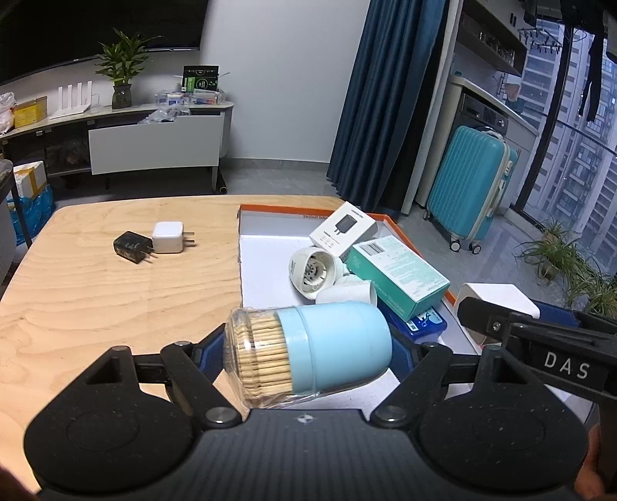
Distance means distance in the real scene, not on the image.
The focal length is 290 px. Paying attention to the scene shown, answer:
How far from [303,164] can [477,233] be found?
3.702 ft

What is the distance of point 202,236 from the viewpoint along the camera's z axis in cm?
37.6

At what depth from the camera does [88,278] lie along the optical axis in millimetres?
267

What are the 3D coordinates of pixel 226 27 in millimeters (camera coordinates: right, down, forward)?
(-426, -1248, 1070)

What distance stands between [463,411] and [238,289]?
0.277 m

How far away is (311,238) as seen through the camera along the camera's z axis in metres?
0.382

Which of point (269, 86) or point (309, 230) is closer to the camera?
point (309, 230)

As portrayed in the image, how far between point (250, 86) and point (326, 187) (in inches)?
29.43

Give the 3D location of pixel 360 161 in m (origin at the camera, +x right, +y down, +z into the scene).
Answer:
(0.267, -0.528, 1.360)

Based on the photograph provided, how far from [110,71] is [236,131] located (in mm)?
825

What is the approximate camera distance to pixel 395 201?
134.3 cm

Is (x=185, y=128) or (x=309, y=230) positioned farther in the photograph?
(x=185, y=128)

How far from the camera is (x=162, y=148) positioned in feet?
3.294

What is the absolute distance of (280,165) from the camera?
172.1cm

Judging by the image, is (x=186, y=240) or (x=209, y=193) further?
(x=209, y=193)

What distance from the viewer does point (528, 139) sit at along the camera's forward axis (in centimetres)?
164.0

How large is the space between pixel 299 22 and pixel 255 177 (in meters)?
0.966

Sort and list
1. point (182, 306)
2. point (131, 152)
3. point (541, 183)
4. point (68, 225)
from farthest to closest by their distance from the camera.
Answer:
1. point (541, 183)
2. point (131, 152)
3. point (68, 225)
4. point (182, 306)

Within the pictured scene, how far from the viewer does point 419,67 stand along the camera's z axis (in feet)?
3.029

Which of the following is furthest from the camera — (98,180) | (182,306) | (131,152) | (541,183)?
(541,183)

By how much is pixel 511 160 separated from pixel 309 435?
4.816 ft

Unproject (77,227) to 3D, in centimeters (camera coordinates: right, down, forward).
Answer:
(-35.8, -6.0, 33.7)

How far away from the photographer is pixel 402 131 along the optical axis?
3.594 ft
